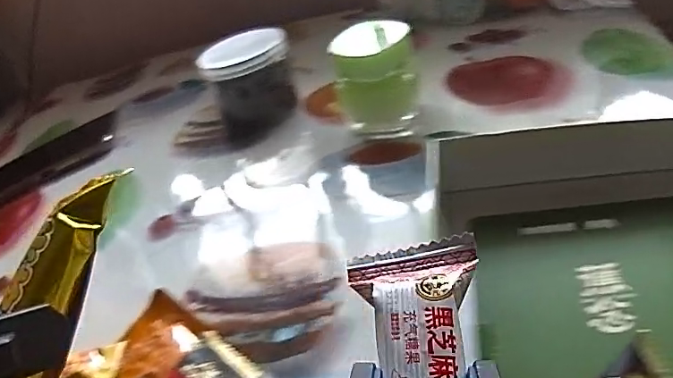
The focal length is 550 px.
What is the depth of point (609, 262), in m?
0.25
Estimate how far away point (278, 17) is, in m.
0.61
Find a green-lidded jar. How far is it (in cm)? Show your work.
Location: (377, 85)
Edge pixels: (336, 84), (416, 72)
Size in pixels = sqrt((416 - 336)^2 + (84 - 72)^2) = 81 px
Physical size: about 5.4 cm
Distance = focal length * physical size / size in pixels = 550 * 5.4 / 81 = 36.7 cm
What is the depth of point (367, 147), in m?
0.36
